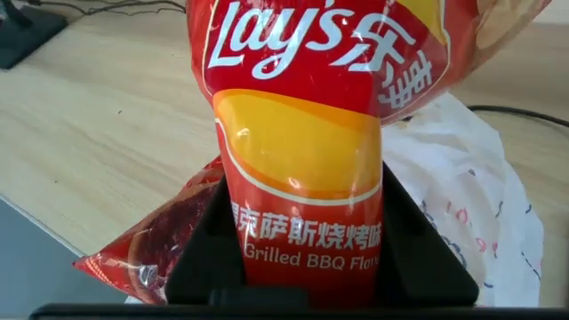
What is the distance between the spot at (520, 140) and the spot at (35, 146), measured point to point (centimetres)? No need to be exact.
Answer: 67 centimetres.
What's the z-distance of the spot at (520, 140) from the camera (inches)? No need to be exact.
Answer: 12 inches.
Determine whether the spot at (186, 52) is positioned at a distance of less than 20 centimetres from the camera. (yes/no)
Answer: No.
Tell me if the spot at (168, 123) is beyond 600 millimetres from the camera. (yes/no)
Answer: No.
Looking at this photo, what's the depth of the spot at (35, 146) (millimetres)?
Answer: 454 millimetres.
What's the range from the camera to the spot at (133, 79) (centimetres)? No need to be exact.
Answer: 51 centimetres.
